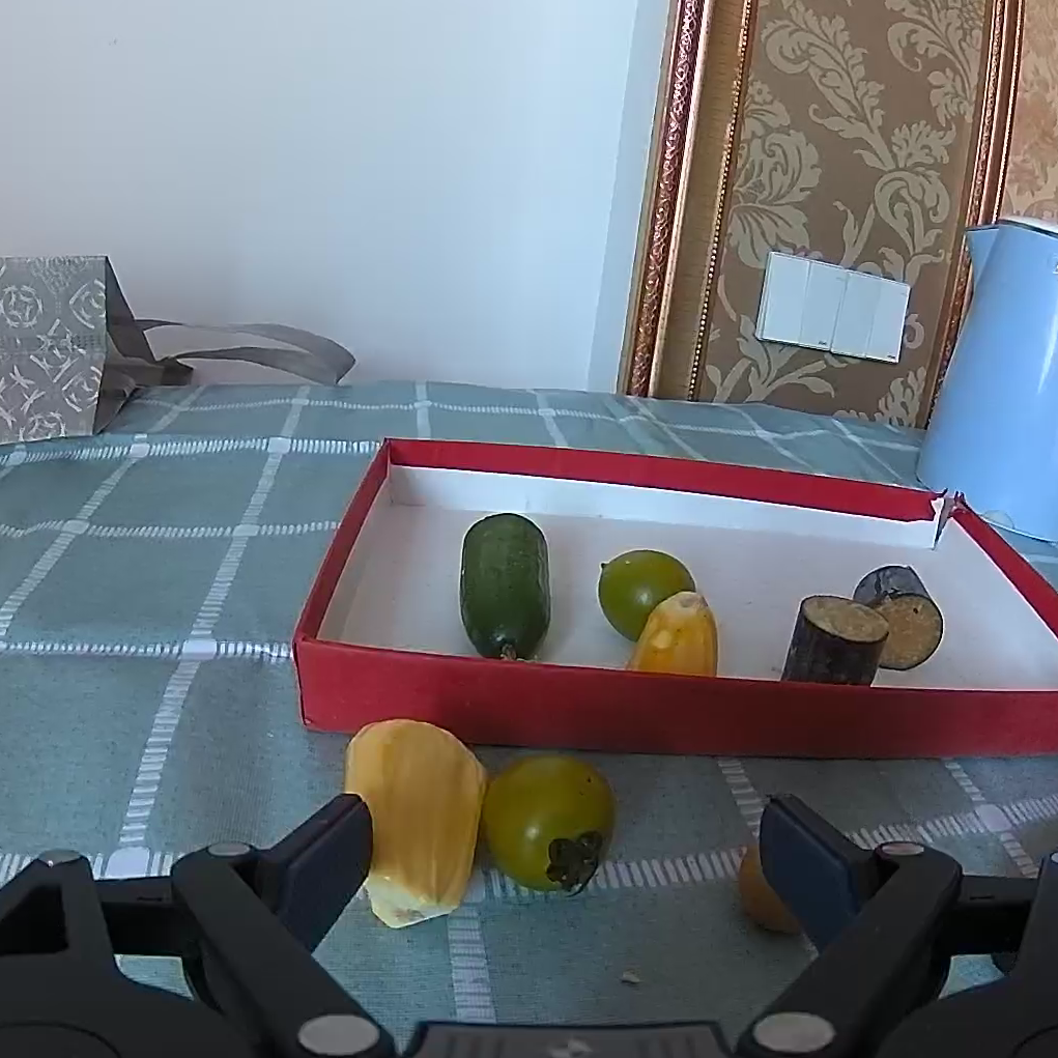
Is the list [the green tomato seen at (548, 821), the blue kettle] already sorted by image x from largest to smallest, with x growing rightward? no
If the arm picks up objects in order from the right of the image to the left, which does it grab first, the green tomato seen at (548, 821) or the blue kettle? the blue kettle
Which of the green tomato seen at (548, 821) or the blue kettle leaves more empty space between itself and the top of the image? the green tomato
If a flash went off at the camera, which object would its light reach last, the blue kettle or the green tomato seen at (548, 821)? the blue kettle
